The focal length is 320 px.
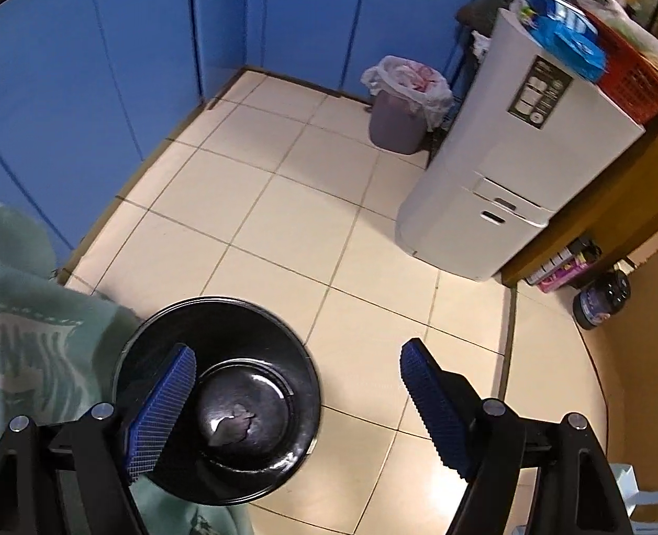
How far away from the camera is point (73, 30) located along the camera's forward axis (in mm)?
373

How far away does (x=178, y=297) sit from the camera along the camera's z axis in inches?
30.07

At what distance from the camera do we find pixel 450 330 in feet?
2.84

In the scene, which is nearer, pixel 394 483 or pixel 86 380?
pixel 86 380

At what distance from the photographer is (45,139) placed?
0.46 meters

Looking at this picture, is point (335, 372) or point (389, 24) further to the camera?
point (389, 24)

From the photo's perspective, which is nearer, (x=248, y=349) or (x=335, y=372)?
(x=248, y=349)

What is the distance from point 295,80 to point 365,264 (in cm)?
92.1

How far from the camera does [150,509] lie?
22.7 centimetres

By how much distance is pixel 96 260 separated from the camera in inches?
29.73

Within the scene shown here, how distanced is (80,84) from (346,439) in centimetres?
105.2

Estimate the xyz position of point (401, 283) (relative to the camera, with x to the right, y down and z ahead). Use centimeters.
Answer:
(20.7, 4.5, 90.4)

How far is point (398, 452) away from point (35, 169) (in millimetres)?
1090

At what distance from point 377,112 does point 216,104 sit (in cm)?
63.6

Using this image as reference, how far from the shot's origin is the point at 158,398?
7.8 centimetres

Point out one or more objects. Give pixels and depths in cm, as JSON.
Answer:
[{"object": "white appliance", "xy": [508, 154], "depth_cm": 54.9}, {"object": "bin", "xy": [220, 396], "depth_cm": 48.6}, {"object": "lined waste basket", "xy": [402, 108], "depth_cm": 95.3}, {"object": "crumpled grey scrap", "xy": [233, 427], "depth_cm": 46.0}]

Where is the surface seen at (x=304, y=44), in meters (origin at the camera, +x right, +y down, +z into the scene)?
(-0.078, -0.895, 1.071)

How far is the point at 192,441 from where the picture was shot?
0.43m
